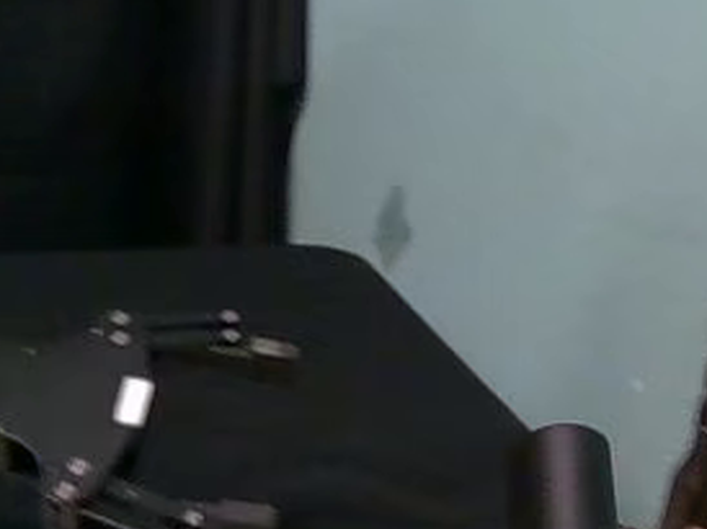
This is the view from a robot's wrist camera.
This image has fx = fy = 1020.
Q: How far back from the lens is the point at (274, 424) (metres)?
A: Approximately 0.626m
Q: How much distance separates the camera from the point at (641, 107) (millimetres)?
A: Approximately 533mm
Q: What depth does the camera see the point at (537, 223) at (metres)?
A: Approximately 0.633m
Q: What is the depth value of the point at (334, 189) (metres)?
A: Approximately 0.927m
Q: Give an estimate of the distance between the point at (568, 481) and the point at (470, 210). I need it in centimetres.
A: Approximately 54.7cm
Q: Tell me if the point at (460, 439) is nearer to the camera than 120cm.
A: Yes
